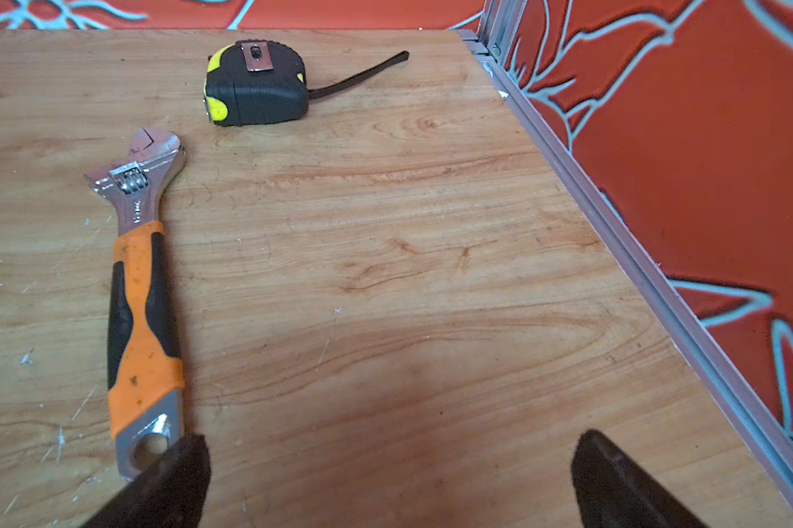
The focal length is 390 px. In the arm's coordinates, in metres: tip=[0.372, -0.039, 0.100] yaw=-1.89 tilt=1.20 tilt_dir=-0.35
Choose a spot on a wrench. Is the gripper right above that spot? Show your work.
Wrench: at (141, 302)
Going straight down, the gripper lands at: (374, 517)
Error right in the picture ≈ -0.119 m
Error up in the picture ≈ 0.077 m
Picture right, in the arm's axes = (cos(yaw), sin(yaw)) = (cos(-1.89), sin(-1.89)) = (-0.314, -0.949)
Picture up, in the arm's axes = (-sin(yaw), cos(yaw)) = (0.949, -0.314)
Move = error right × picture right + error up × picture up = -0.119 × (-0.314, -0.949) + 0.077 × (0.949, -0.314) = (0.110, 0.089) m
Target = tip + move = (0.372, -0.039) + (0.110, 0.089) = (0.482, 0.050) m
Length of the move = √(0.110² + 0.089²) = 0.141 m
Lined up (within 0.02 m)? 0.141 ≥ 0.02, so no
